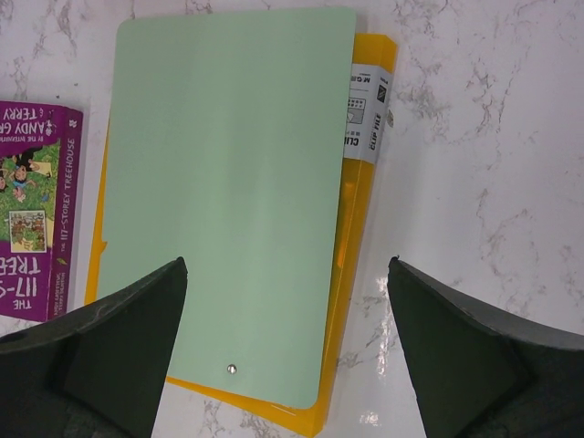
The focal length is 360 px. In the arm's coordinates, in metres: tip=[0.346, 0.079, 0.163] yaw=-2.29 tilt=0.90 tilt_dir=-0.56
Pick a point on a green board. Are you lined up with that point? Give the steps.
Green board: at (228, 122)
Where the gripper would land if lowered straight down: (320, 249)
Gap right in the image ≈ -0.075 m
Gap up in the image ≈ 0.103 m
Image right, in the arm's axes = (cos(yaw), sin(yaw)) = (cos(-2.29), sin(-2.29)) = (-0.659, -0.752)
Image up, in the arm's axes = (-sin(yaw), cos(yaw)) = (0.752, -0.659)
Move = gap right × image right + gap up × image up = -0.075 × (-0.659, -0.752) + 0.103 × (0.752, -0.659) = (0.127, -0.011) m
Goal = tip + move = (0.346, 0.079) + (0.127, -0.011) = (0.473, 0.068) m
Distance to move = √(0.127² + (-0.011)²) = 0.127 m
Lined up (within 0.02 m)? 0.127 ≥ 0.02, so no
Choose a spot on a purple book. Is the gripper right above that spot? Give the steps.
Purple book: at (39, 134)
Where the gripper would land if lowered straight down: (320, 249)
Gap right in the image ≈ -0.248 m
Gap up in the image ≈ 0.100 m
Image right, in the arm's axes = (cos(yaw), sin(yaw)) = (cos(-2.29), sin(-2.29)) = (-0.659, -0.752)
Image up, in the arm's axes = (-sin(yaw), cos(yaw)) = (0.752, -0.659)
Move = gap right × image right + gap up × image up = -0.248 × (-0.659, -0.752) + 0.100 × (0.752, -0.659) = (0.239, 0.121) m
Goal = tip + move = (0.346, 0.079) + (0.239, 0.121) = (0.585, 0.200) m
Distance to move = √(0.239² + 0.121²) = 0.268 m
Lined up (within 0.02 m)? 0.268 ≥ 0.02, so no
